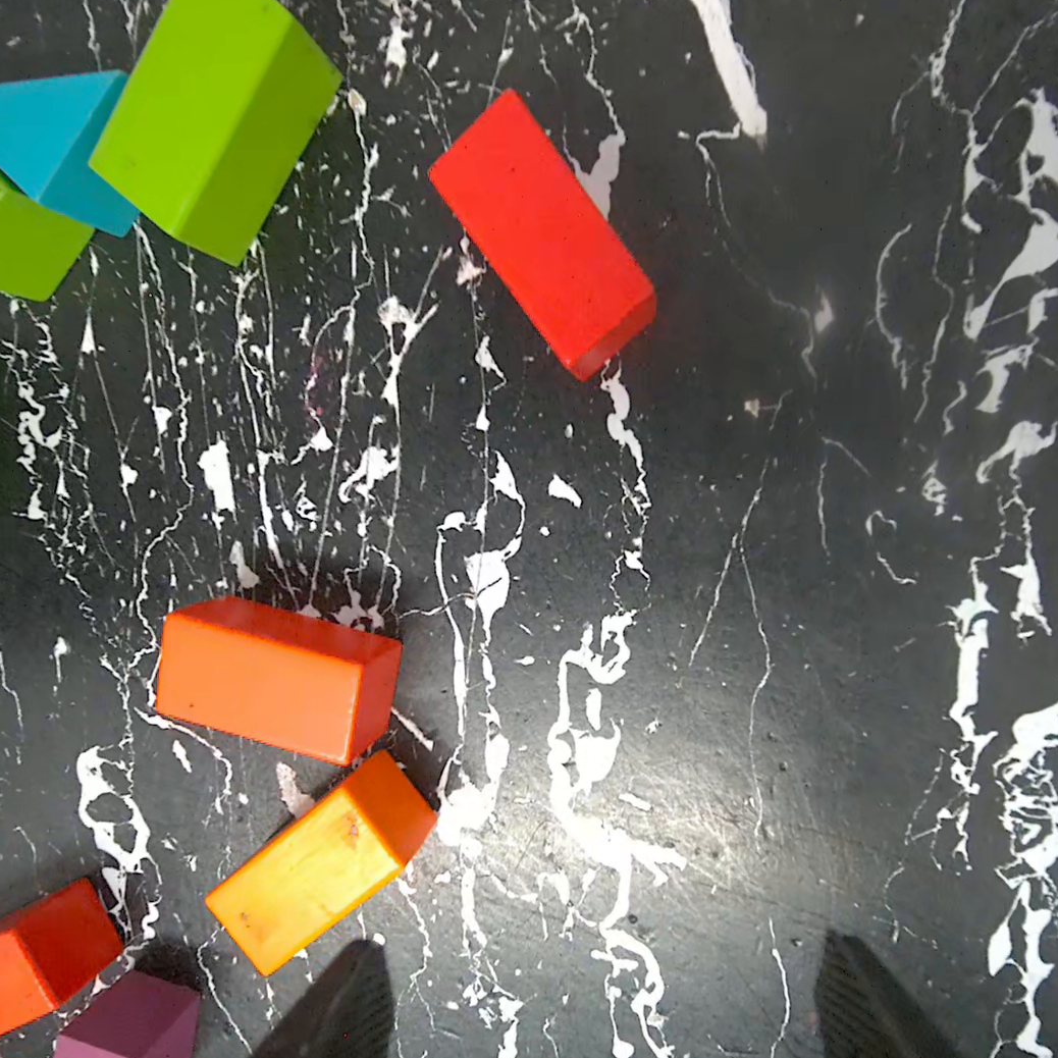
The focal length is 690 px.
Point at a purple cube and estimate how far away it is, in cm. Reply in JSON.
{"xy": [122, 1057], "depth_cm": 21.9}
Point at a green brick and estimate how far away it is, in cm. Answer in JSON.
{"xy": [231, 85], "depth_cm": 17.3}
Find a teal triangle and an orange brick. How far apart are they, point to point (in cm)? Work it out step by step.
Teal triangle: pixel (35, 123), depth ≈ 18.1 cm
Orange brick: pixel (340, 853), depth ≈ 20.0 cm
Gap across the image ≈ 20.1 cm
Depth gap = 20.0 − 18.1 = 1.9 cm
Straight-line distance = √(gap across the image² + depth gap²) = √(20.1² + 1.9²) = 20.2 cm
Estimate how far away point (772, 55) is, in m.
0.186
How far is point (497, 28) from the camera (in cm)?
19.2
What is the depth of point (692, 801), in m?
0.218
